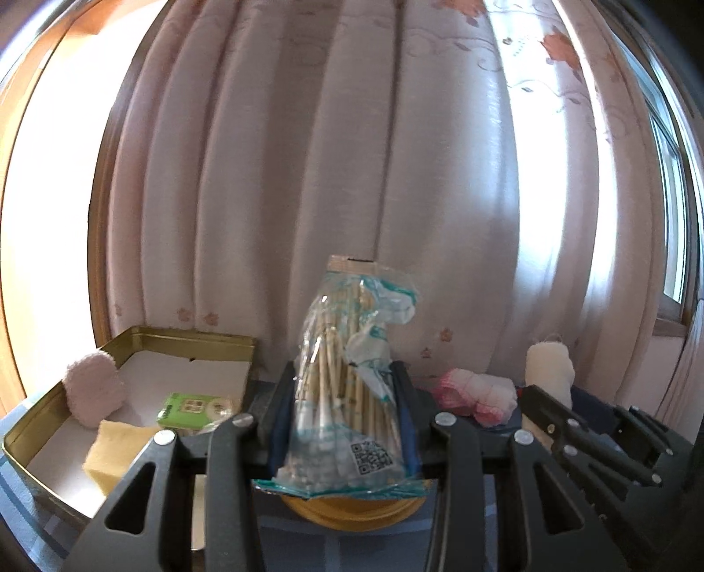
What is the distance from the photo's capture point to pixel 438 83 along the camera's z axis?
0.237 metres

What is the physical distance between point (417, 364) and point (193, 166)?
0.377 m

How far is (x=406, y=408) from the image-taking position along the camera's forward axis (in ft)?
0.268

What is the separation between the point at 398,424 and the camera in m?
0.081

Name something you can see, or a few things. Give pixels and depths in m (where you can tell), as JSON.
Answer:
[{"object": "gold tin box", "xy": [25, 444]}, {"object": "green packet", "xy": [193, 408], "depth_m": 0.196}, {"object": "pink puff", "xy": [90, 389]}, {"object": "yellow sponge", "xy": [116, 453]}]

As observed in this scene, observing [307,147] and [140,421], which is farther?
[307,147]

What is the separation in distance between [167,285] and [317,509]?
295 mm

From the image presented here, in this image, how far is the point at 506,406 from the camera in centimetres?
24.6

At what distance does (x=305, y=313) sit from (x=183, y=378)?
0.173 metres

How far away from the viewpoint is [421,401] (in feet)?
0.279

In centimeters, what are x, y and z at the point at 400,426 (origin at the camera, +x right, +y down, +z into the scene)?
(1.8, 4.1, 8.0)

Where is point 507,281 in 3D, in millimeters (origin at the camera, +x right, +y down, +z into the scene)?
(213, -26, 306)

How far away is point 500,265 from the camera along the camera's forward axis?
29.8 centimetres

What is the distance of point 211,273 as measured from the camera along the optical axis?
11.04 inches

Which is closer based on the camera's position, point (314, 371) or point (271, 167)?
point (314, 371)

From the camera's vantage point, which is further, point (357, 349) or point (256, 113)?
point (256, 113)

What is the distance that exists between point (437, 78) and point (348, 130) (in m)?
0.145

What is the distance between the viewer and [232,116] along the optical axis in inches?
8.49
